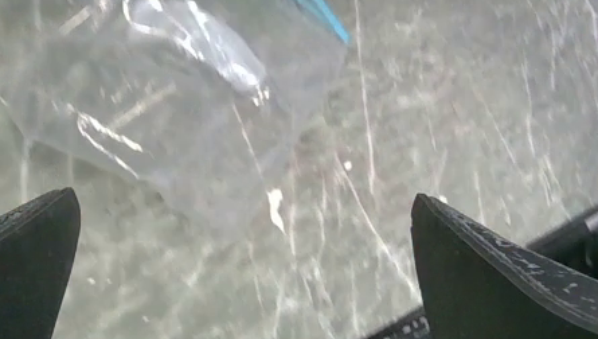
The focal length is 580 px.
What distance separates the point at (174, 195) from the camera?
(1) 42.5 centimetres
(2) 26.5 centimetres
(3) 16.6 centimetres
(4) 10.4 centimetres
(1) 42.5 centimetres

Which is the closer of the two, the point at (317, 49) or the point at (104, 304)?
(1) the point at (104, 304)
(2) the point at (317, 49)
(1) the point at (104, 304)

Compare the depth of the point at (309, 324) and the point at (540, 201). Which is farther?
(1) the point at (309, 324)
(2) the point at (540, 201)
(2) the point at (540, 201)

